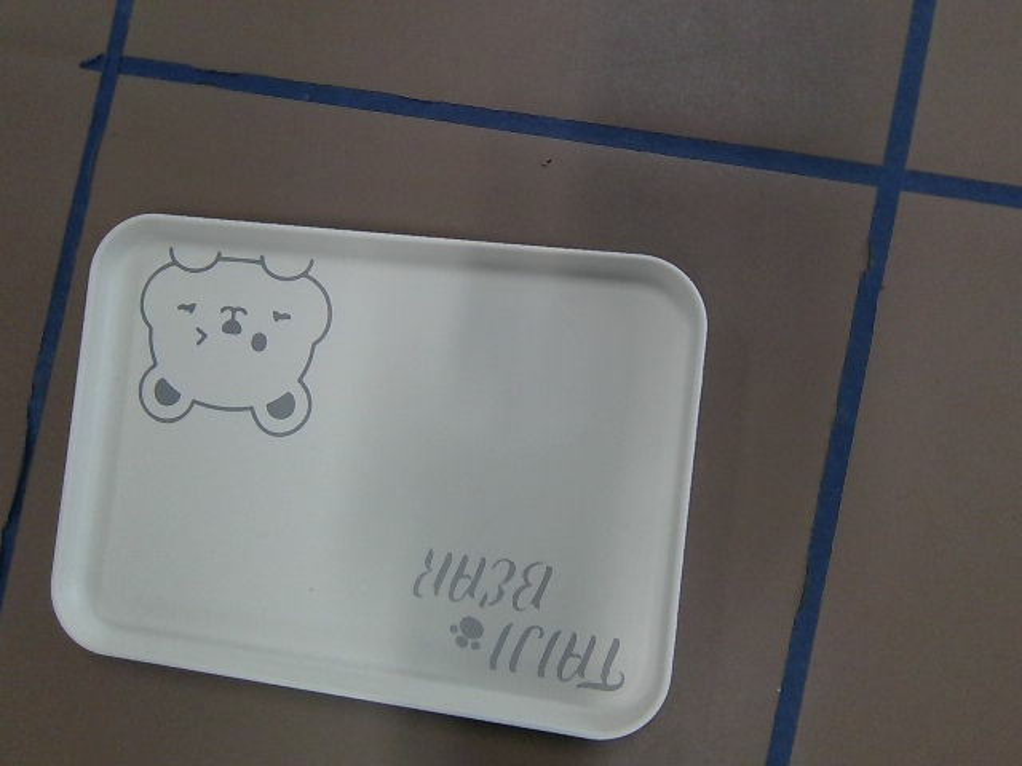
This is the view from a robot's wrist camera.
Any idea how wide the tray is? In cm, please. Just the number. 31.0
